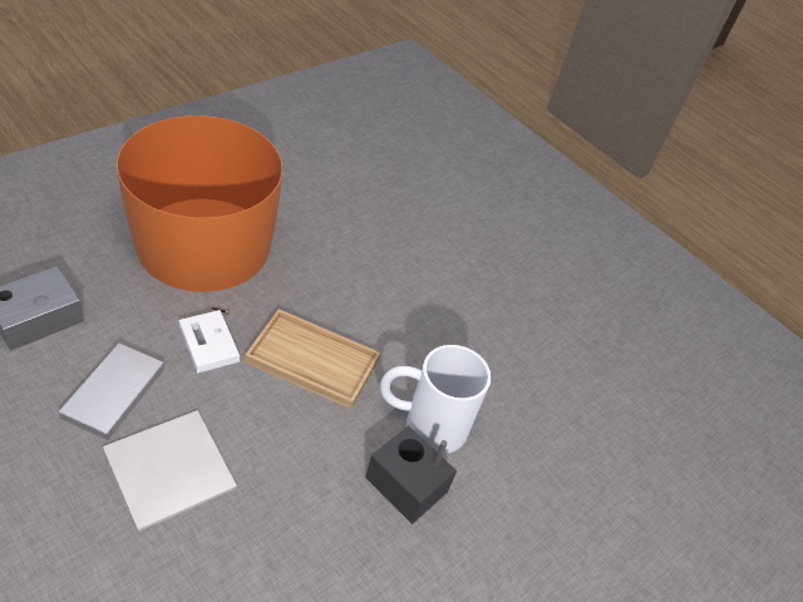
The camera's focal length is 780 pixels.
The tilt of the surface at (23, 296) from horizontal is 0°.
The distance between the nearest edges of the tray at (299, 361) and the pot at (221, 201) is 63 mm.
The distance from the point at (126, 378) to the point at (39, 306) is 121 mm.
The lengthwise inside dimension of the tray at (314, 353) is 122 mm.
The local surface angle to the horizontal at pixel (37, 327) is 90°.
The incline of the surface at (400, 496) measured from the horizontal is 90°.
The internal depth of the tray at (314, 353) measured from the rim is 10 mm.
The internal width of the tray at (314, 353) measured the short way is 70 mm.
